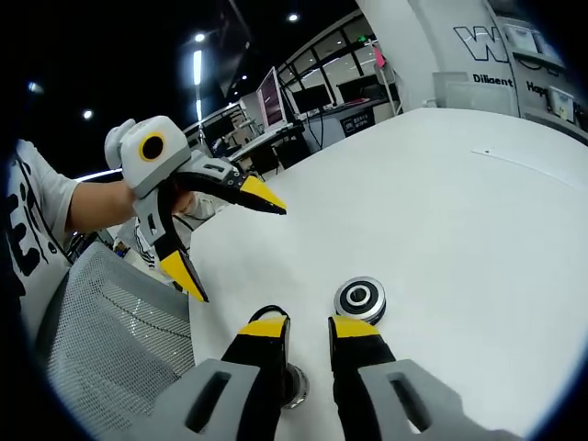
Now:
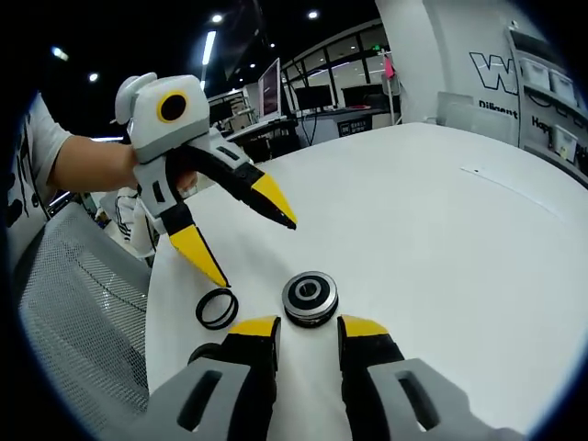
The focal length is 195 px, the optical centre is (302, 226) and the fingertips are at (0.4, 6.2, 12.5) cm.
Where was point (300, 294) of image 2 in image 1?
[352, 300]
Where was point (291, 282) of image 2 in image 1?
[342, 289]
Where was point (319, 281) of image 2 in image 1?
[367, 286]
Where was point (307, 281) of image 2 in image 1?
[356, 287]
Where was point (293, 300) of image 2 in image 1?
[345, 306]
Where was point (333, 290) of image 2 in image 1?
[381, 293]
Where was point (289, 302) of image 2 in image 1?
[342, 308]
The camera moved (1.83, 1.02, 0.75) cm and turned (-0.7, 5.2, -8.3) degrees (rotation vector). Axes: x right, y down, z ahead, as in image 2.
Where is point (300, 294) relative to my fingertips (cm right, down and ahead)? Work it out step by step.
Match in image 1: (352, 300)
Lens distortion: too large to triangulate
Depth by eye ~ 13.9 cm
Right of the camera ~ -0.1 cm
Down from the camera ~ 5.1 cm
Offset = (right, down, depth) - fingertips = (-0.1, 5.1, 13.9) - (0.4, 6.2, 12.5) = (-0.5, -1.1, 1.4) cm
Between the fingers? maybe
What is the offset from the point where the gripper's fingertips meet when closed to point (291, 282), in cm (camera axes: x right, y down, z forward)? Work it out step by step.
Match in image 1: (342, 289)
Lens distortion: small
Without the rotation = (342, 289) rotated by (0.7, -5.2, 8.3) degrees = (315, 289)
Shift in x = 315 - 291 = 24 px
Pixels from centre = 315 - 302 = 13 px
Depth = (focal length * move right - pixels from centre * move ahead) / shift = (195 * 1.83 - 13 * 0.75) / 24 = (356.85 - 9.75) / 24 = 347.1 / 24 = 14.5 cm
Right of the camera = (x - centre x) * depth / focal length = (291 - 302) * 14.5 / 195 = -0.8 cm
Down from the camera = (y - centre y) * depth / focal length = (282 - 226) * 14.5 / 195 = 4.2 cm
Offset = (right, down, depth) - fingertips = (-0.8, 4.2, 14.5) - (0.4, 6.2, 12.5) = (-1.2, -2.0, 2.0) cm
Between the fingers? no
